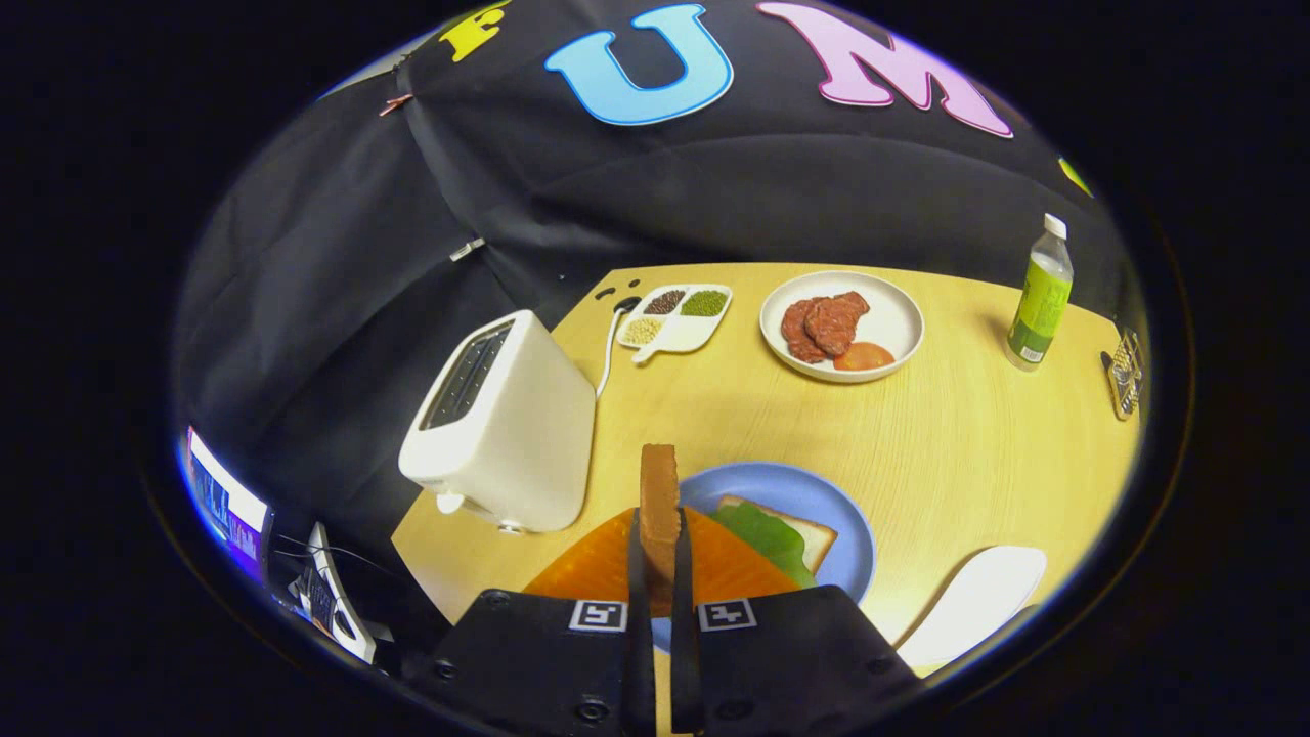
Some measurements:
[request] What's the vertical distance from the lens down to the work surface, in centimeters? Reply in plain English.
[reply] The camera is 28.2 centimeters above the work surface.
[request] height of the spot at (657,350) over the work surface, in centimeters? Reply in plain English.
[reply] Relative to the work surface, the height of the spot at (657,350) is 0.0 centimeters.
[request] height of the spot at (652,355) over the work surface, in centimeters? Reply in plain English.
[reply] Measured up from the work surface, the spot at (652,355) is at 0.0 centimeters.
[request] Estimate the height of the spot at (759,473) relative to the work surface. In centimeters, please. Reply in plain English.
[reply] Measured up from the work surface, the spot at (759,473) is at 2.6 centimeters.
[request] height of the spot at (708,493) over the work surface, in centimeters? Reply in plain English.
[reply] Relative to the work surface, the height of the spot at (708,493) is 1.9 centimeters.
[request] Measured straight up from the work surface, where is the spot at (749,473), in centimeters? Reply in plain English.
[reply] The spot at (749,473) is 2.6 centimeters above the work surface.
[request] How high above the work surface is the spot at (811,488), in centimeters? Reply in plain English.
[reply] The spot at (811,488) is 2.1 centimeters above the work surface.
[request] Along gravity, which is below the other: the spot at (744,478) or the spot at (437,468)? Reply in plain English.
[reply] Of the spot at (744,478) and the spot at (437,468), the spot at (744,478) is lower.
